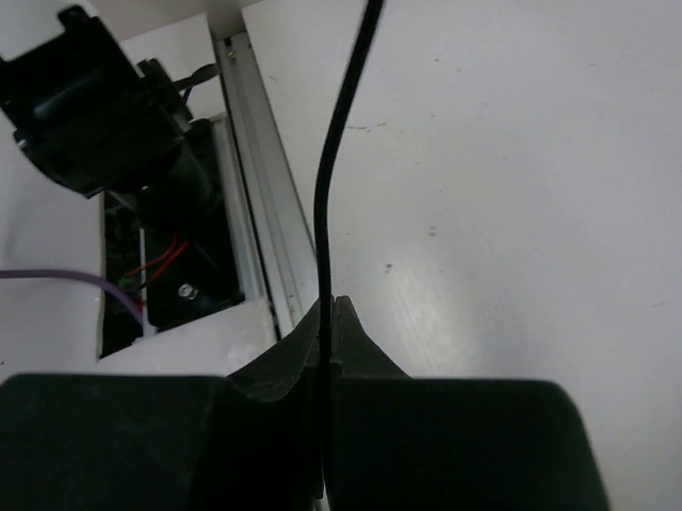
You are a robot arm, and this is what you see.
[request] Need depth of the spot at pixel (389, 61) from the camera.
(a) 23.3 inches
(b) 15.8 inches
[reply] b
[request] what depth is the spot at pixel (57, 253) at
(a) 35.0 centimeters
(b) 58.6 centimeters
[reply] a
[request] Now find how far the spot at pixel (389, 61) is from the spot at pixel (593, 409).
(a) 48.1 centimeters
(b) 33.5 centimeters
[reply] b
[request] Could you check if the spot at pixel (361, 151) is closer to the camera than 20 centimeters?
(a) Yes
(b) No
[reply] b
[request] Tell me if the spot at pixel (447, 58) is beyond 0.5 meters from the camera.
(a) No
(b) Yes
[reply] a
